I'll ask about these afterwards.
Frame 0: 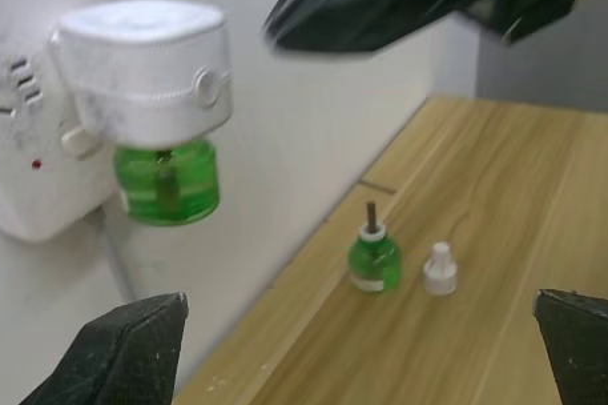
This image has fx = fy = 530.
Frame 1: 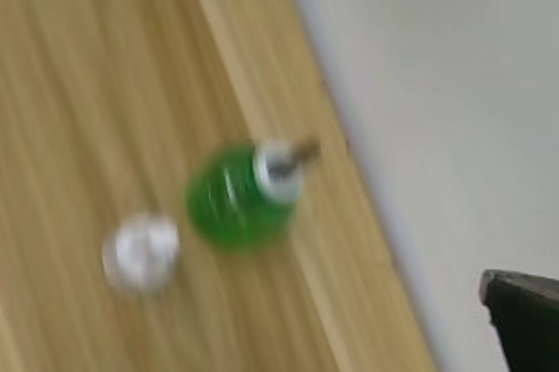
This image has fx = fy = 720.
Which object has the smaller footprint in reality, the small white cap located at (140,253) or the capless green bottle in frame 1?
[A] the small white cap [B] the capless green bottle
[A] the small white cap
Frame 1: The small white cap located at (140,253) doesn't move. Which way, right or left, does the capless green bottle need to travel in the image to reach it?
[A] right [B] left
[B] left
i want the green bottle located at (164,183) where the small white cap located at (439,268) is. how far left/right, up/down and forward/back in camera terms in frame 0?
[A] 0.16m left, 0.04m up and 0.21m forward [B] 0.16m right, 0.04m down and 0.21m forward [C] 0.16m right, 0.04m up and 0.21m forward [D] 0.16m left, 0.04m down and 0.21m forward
[B] 0.16m right, 0.04m down and 0.21m forward
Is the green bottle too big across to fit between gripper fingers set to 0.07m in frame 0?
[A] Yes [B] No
[B] No
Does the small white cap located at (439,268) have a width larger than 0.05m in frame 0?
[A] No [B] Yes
[A] No
